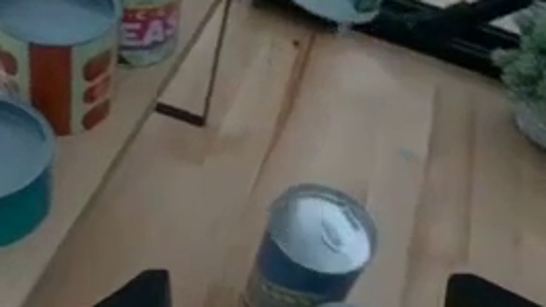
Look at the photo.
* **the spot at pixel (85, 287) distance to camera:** 17.6 inches
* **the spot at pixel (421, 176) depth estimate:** 23.6 inches
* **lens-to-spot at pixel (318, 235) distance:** 15.9 inches
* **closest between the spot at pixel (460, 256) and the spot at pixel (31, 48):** the spot at pixel (31, 48)
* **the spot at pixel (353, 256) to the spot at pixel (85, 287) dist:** 7.3 inches
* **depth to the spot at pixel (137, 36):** 14.7 inches
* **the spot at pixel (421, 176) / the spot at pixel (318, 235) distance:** 8.9 inches
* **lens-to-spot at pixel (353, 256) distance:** 15.7 inches
